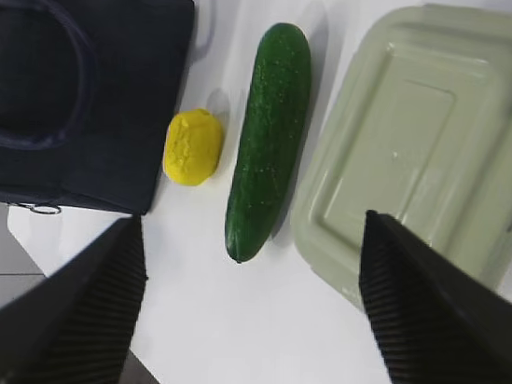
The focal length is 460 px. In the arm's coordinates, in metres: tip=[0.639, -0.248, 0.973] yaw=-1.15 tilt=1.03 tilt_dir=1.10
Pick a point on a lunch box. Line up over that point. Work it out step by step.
Lunch box: pixel (422, 145)
Going straight down, the gripper lands at: (481, 263)
Gap right in the image ≈ 0.005 m (measured parallel to the ground, though from here the point appears left of the landing spot)
Gap up in the image ≈ 0.048 m
Image right, in the arm's axes = (cos(yaw), sin(yaw)) = (cos(-1.15), sin(-1.15)) = (0.408, -0.913)
Image up, in the arm's axes = (-sin(yaw), cos(yaw)) = (0.913, 0.408)
Move = gap right × image right + gap up × image up = 0.005 × (0.408, -0.913) + 0.048 × (0.913, 0.408) = (0.046, 0.015) m
Target = tip + move = (0.639, -0.248) + (0.046, 0.015) = (0.685, -0.233) m
Distance to move = √(0.046² + 0.015²) = 0.048 m
Lined up before the move (within 0.02 m)? 0.048 ≥ 0.02, so no
